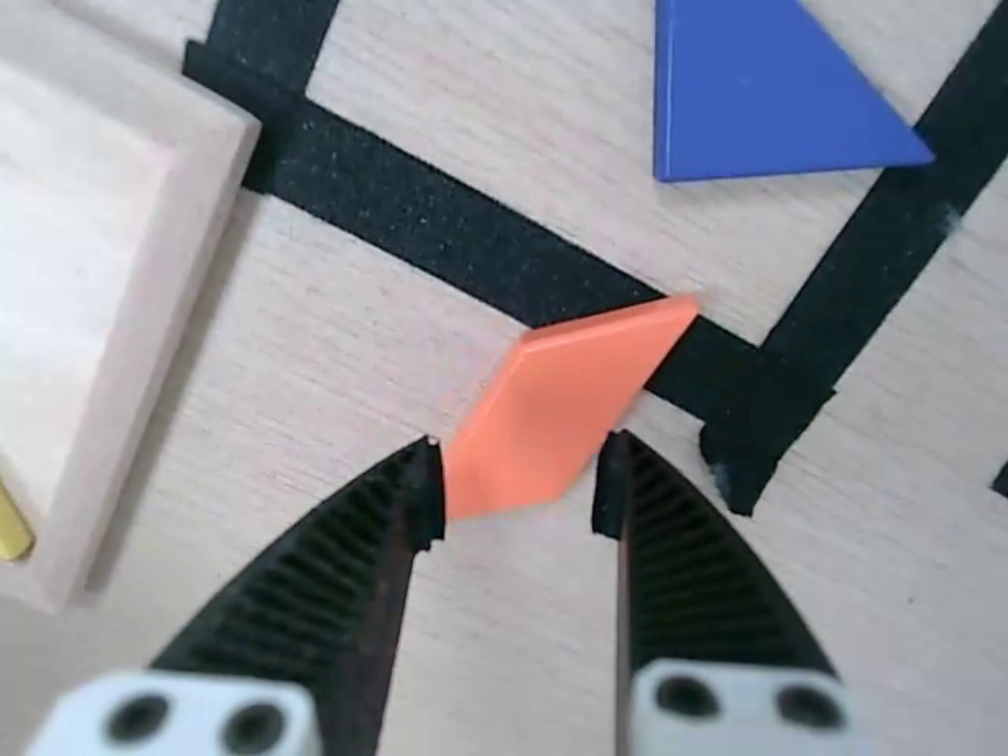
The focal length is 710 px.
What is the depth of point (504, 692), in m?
0.177
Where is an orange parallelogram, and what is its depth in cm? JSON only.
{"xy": [559, 403], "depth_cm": 14.3}
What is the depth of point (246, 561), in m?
0.165
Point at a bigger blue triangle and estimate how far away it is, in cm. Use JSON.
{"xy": [758, 77], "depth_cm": 11.9}
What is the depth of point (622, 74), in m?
0.127
